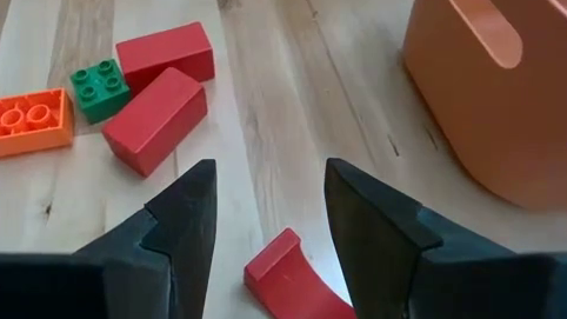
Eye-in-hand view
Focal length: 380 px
Claim one: the orange studded block near x=13, y=125 sits left of the curved red block near x=286, y=285. Claim two: the orange studded block near x=13, y=125 sits right of the curved red block near x=286, y=285. Which claim is false, the second claim or the first claim?
The second claim.
Does nudging the orange studded block near x=13, y=125 toward the left edge of the picture mean closing in on the curved red block near x=286, y=285 sideways?
No.
With pixel rows counted downward from the top edge, which has the smaller row number, the curved red block near x=286, y=285 or the orange studded block near x=13, y=125?
The orange studded block.
If you pan a magnifier upward starting at the photo's bottom edge, which of the small green block near x=102, y=91 or the curved red block near x=286, y=285 does it pass over first?
The curved red block.
If only the small green block near x=102, y=91 can be moved, which way, left or right, should it go in the camera image to line up with the gripper?
Right.
